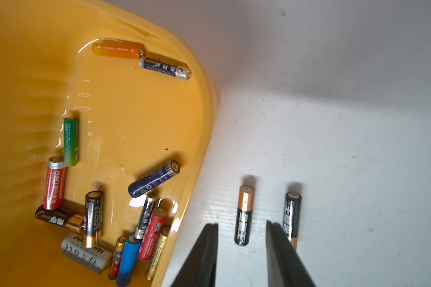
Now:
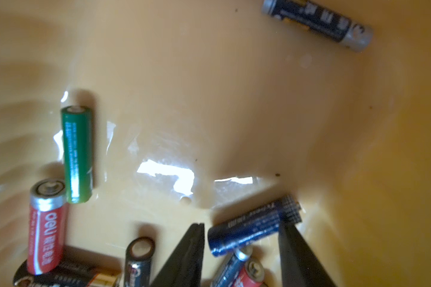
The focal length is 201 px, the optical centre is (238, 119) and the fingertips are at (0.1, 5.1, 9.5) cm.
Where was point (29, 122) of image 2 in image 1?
[50, 125]
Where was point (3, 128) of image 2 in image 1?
[39, 125]
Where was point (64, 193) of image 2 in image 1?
[63, 161]
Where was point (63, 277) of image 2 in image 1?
[59, 213]
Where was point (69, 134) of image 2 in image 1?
[66, 129]
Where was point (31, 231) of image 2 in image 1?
[46, 181]
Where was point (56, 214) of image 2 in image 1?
[59, 172]
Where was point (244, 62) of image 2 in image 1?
[139, 91]
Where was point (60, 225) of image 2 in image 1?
[61, 180]
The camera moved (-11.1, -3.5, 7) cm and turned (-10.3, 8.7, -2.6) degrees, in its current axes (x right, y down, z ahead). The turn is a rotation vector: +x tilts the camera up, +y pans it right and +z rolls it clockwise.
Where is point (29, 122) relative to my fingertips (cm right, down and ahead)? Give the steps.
Match in image 1: (50, 125)
Lens distortion: small
With the camera's turn undone = (50, 125) rotated by (10.3, -8.7, 2.6) degrees = (-21, 75)
Shift in x = -21 - 29 = -50 px
Pixels from centre = -21 - 238 = -259 px
Depth = (focal length · move right - pixels from centre · move ahead) / shift = (201 · (-11.1) - (-259) · 7) / (-50) = (-2231.1 - (-1813)) / (-50) = -418.1 / (-50) = 8.4 cm
Right of the camera = (x - centre x) · depth / focal length = (29 - 238) · 8.4 / 201 = -8.7 cm
Down from the camera = (y - centre y) · depth / focal length = (122 - 119) · 8.4 / 201 = 0.1 cm
Offset = (right, down, depth) - fingertips = (-8.7, 0.1, 8.4) - (0.1, 5.1, 9.5) = (-8.8, -5.0, -1.1) cm
Would the fingertips close on that exact spot? no
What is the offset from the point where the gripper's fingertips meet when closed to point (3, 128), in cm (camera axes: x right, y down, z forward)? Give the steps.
Match in image 1: (39, 125)
Lens distortion: small
With the camera's turn undone = (39, 125) rotated by (10.3, -8.7, 2.6) degrees = (-36, 74)
Shift in y = 74 - 128 = -54 px
Pixels from centre = 74 - 119 = -45 px
Depth = (focal length · move down - pixels from centre · move ahead) / shift = (201 · (-3.5) - (-45) · 7) / (-54) = (-703.5 - (-315)) / (-54) = -388.5 / (-54) = 7.2 cm
Right of the camera = (x - centre x) · depth / focal length = (3 - 238) · 7.2 / 201 = -8.4 cm
Down from the camera = (y - centre y) · depth / focal length = (128 - 119) · 7.2 / 201 = 0.3 cm
Offset = (right, down, depth) - fingertips = (-8.4, 0.3, 7.2) - (0.1, 5.1, 9.5) = (-8.5, -4.8, -2.3) cm
Would the fingertips close on that exact spot? no
